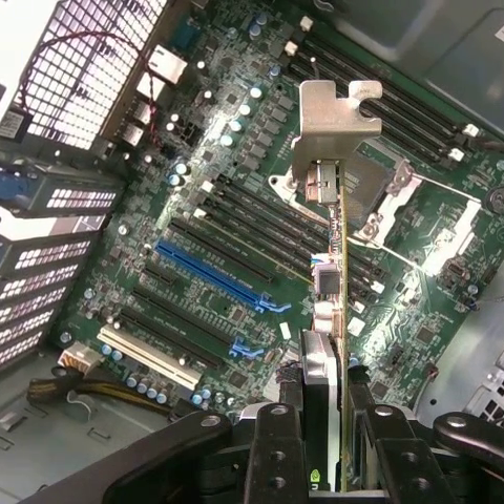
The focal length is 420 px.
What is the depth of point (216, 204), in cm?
31.6
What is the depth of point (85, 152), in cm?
27.6
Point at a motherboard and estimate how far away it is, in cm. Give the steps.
Position in the image: (191, 303)
Endpoints: (124, 145), (453, 336)
Apparent size = sqrt((453 - 124)^2 + (336 - 145)^2) = 380 px
Real size: about 29.8 cm
Distance = focal length * real size / apparent size = 420 * 29.8 / 380 = 32.9 cm
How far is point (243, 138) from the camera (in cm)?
31.5
